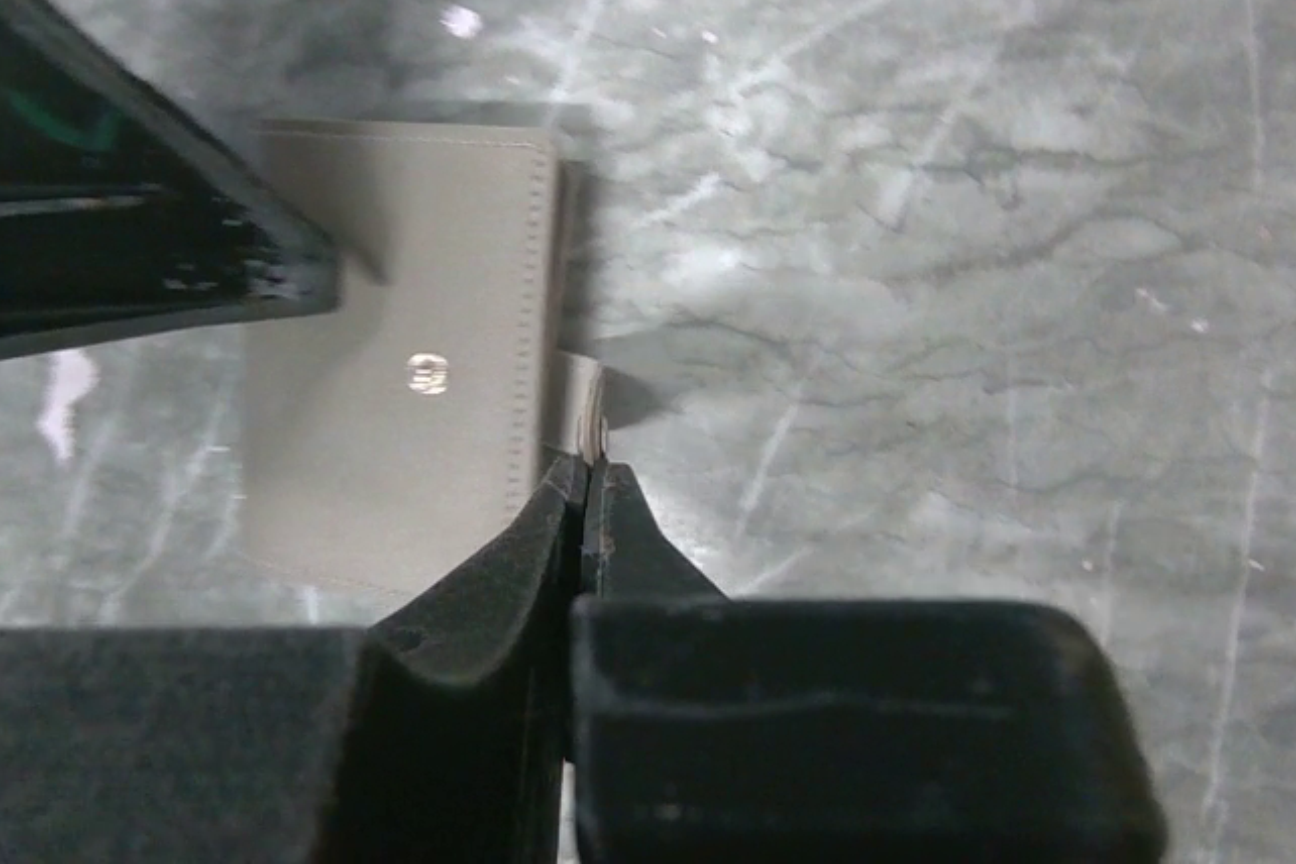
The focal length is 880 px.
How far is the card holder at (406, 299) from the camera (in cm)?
20.7
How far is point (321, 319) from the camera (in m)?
0.20
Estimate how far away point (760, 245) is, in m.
0.18
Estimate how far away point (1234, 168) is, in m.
0.15
